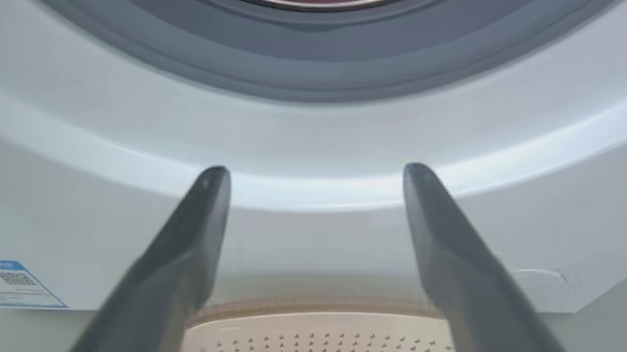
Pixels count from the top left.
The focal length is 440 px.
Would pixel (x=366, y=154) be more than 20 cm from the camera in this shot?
yes
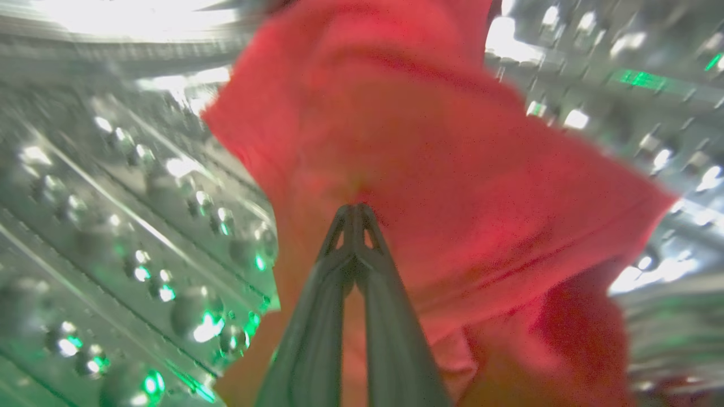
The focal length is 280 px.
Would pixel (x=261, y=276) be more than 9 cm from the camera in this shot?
yes
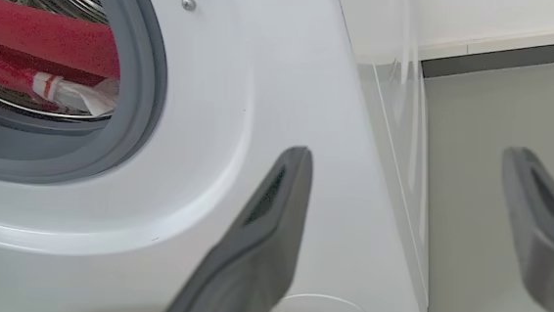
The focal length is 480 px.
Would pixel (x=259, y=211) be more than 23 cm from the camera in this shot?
no
